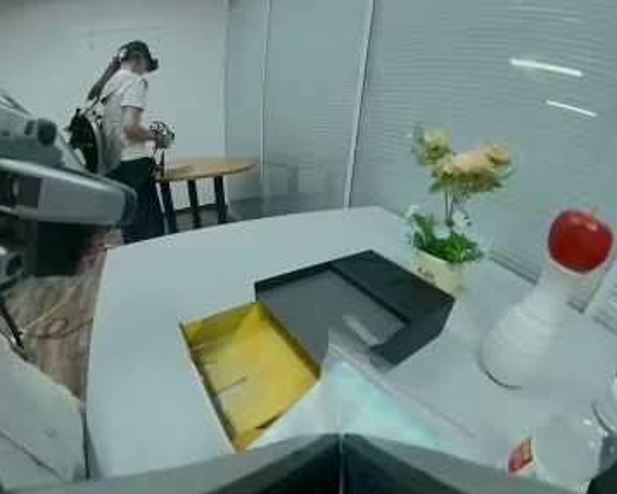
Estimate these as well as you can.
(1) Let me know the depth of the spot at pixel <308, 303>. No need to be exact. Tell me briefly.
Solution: That's 38 cm.
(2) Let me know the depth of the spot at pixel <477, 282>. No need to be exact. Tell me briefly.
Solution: That's 59 cm.
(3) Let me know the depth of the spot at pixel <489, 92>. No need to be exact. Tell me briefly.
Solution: That's 67 cm.
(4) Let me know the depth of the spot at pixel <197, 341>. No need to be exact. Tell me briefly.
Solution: That's 37 cm.
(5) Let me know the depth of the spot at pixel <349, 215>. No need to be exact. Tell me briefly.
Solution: That's 101 cm.
